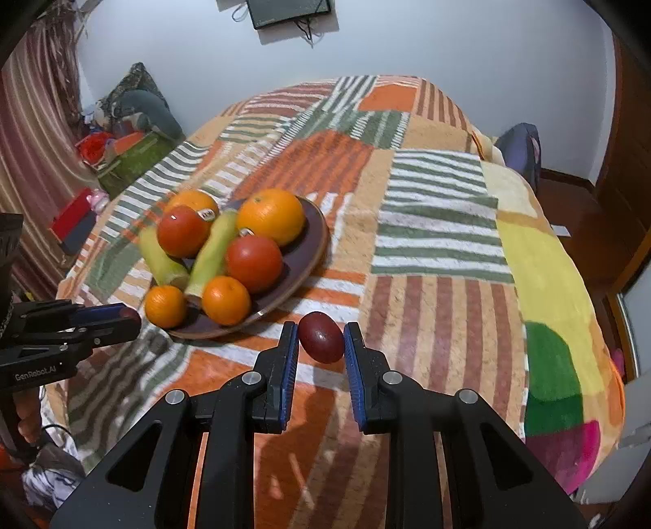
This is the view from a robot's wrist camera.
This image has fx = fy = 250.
<question>Less than 8.4 centimetres from the camera: is that where the plate seen at (309,252) is?</question>
<answer>No.</answer>
<question>Less than 8.6 centimetres from the camera: is that where the point at (269,264) is?</question>
<answer>No.</answer>
<question>Less than 46 centimetres from the camera: is that where the patchwork blanket seen at (431,228) is?</question>
<answer>Yes.</answer>
<question>Less than 50 centimetres from the camera: is that where the point at (487,193) is?</question>
<answer>Yes.</answer>
<question>Less than 40 centimetres from the camera: is that where the point at (472,234) is?</question>
<answer>Yes.</answer>
